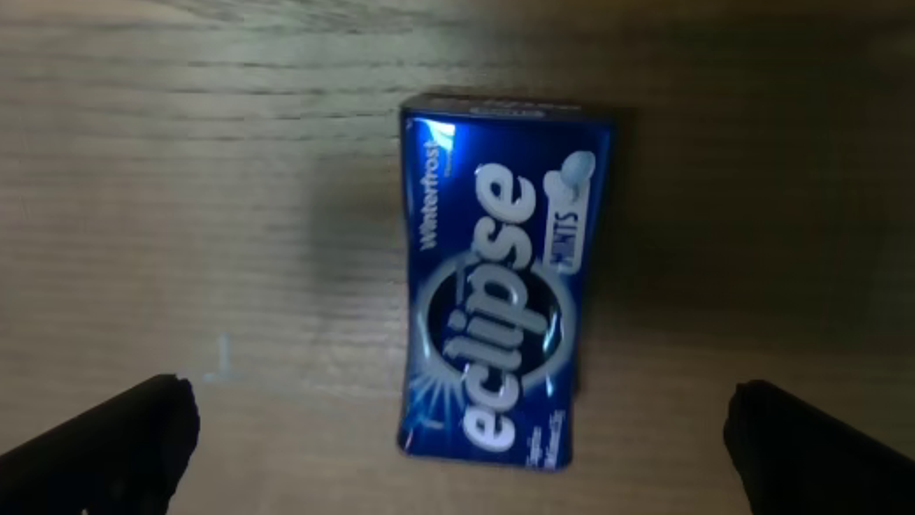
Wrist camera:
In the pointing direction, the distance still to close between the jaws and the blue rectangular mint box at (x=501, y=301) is 0.6 inches.
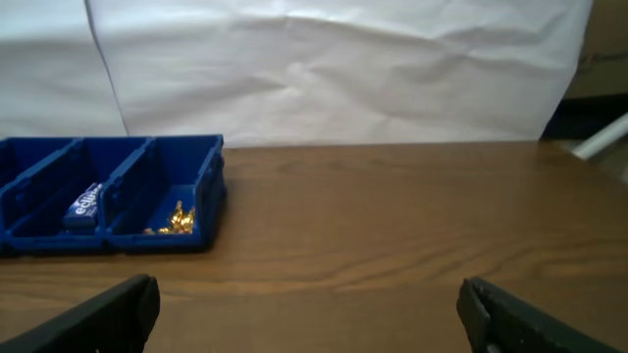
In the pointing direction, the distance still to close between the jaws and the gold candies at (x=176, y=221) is 9.6 inches.
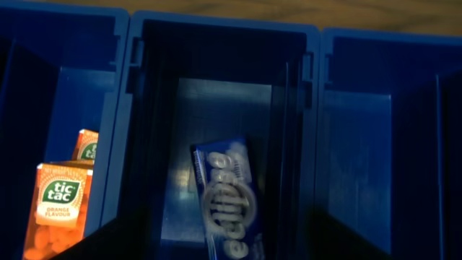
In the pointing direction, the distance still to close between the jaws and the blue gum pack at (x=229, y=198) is 1.4 inches.
